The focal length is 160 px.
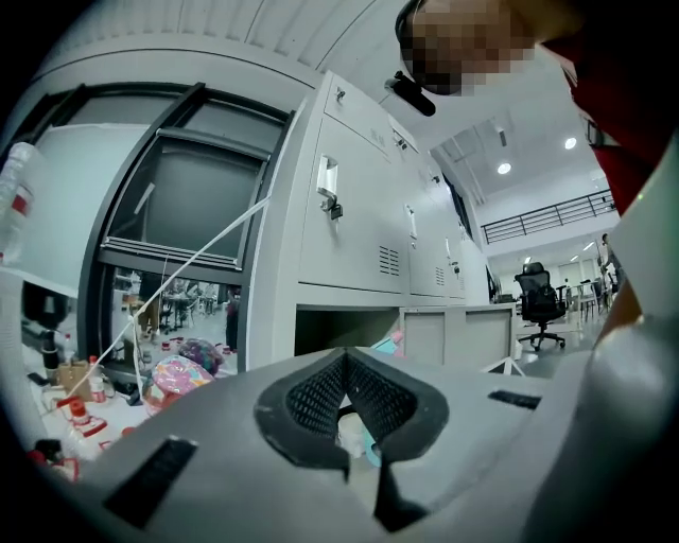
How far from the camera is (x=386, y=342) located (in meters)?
0.210

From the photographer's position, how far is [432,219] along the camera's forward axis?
1.860 feet

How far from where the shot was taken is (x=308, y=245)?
0.246m

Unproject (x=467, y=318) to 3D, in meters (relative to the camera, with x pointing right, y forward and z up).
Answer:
(0.273, 0.287, -0.106)

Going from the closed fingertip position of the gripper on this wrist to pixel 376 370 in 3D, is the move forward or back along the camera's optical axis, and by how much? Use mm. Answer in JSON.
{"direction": "back", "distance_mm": 33}

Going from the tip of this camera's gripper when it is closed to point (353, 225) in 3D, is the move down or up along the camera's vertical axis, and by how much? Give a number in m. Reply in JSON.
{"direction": "up", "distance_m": 0.142}

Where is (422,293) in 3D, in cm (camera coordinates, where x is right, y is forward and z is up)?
(23.3, 42.6, -6.7)

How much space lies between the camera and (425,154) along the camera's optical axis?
0.767m

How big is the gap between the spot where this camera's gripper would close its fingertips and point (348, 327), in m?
0.434

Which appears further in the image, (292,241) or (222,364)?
(222,364)

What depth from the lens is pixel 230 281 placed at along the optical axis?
29.42 inches

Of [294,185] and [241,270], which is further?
[241,270]

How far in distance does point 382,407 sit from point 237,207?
1.149 m

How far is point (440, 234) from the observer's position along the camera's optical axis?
595mm

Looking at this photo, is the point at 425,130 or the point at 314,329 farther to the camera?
the point at 425,130

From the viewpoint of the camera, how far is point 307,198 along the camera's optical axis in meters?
0.259

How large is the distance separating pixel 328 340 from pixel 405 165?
74.7cm

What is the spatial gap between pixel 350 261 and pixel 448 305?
0.480 meters

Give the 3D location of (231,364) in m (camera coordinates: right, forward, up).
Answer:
(-0.677, 0.795, -0.588)

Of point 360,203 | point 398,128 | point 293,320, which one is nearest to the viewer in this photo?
point 293,320

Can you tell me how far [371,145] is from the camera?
0.417 metres

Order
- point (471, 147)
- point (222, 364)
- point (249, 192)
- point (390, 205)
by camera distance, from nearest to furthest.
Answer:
point (390, 205)
point (222, 364)
point (249, 192)
point (471, 147)

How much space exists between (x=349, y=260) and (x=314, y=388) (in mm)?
233

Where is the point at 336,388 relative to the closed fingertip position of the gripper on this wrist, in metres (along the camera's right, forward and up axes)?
(-0.011, -0.021, -0.023)

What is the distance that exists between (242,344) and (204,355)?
33.0 cm

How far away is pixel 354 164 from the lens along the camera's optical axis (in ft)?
1.146

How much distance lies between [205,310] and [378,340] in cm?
92.7
